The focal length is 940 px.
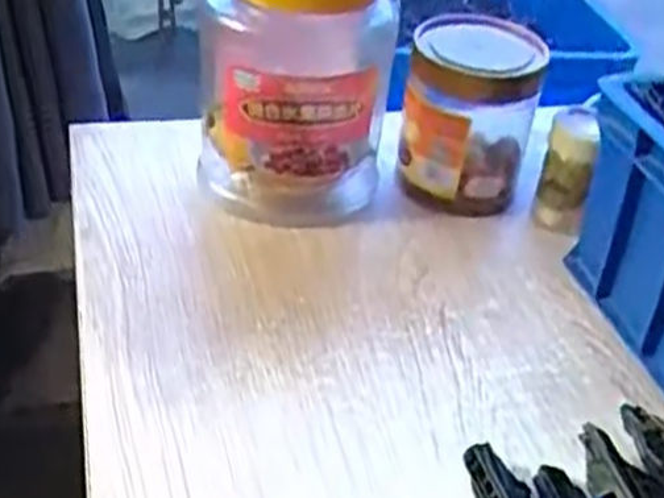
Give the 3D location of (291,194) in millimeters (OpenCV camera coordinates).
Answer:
(-25, -34, 596)

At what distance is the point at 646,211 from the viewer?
1.653 ft

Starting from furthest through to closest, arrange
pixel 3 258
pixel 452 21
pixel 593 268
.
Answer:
pixel 3 258, pixel 452 21, pixel 593 268

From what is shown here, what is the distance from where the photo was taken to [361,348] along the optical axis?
1.691 ft

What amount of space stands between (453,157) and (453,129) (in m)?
0.019

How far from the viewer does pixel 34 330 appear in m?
1.354

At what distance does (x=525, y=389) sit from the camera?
49.7 cm

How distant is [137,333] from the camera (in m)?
0.507

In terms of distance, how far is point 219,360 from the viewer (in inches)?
19.95

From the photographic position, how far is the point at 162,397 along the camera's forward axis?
46.3 cm

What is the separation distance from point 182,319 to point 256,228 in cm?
9.6

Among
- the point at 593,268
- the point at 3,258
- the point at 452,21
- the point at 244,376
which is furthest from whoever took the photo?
the point at 3,258

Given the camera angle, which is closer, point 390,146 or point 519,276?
point 519,276

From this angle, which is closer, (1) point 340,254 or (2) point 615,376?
(2) point 615,376

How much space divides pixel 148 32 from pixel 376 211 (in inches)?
24.26

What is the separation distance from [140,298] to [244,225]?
0.318 ft

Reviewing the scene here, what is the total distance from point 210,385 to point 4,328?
3.122 ft

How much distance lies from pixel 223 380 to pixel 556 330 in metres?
0.189

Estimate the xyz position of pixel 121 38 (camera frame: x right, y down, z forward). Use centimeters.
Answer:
(-24.0, -24.0, 108.0)

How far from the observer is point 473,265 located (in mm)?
579

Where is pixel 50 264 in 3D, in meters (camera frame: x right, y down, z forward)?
(-0.368, 0.020, 1.239)

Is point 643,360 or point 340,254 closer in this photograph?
point 643,360

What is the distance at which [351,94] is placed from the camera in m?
0.553
